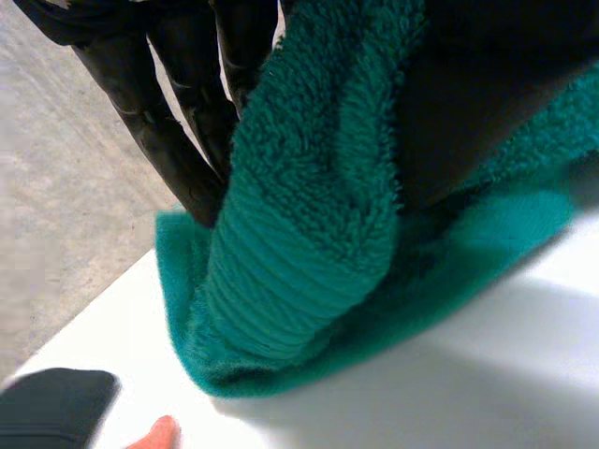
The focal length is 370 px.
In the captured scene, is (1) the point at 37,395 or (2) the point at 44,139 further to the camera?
(2) the point at 44,139

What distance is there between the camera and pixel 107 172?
0.469m

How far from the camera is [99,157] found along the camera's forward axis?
464mm

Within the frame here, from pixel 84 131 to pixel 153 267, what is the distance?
19.7 cm

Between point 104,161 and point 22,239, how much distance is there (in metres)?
0.130

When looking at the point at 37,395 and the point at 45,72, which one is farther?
the point at 45,72

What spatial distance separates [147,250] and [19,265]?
14.0 cm

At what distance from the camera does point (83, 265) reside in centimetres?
45.4

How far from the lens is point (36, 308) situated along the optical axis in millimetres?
427

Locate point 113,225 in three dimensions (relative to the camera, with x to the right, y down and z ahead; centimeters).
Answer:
(-24.1, -0.2, 47.3)

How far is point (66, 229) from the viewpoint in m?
0.444

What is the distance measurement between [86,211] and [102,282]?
3.62 inches

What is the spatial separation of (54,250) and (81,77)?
21.7cm

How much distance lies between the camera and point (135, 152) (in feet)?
1.599

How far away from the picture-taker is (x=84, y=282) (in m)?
0.454

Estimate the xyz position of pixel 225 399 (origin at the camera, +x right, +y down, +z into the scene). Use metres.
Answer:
(-0.032, 0.073, 0.155)

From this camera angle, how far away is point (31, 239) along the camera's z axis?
0.424m

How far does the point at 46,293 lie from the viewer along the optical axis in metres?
0.432

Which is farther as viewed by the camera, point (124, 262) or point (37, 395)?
point (124, 262)

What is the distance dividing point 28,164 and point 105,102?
4.64 inches

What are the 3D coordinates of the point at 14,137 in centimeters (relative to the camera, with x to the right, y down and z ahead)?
(-32.7, -10.4, 41.6)
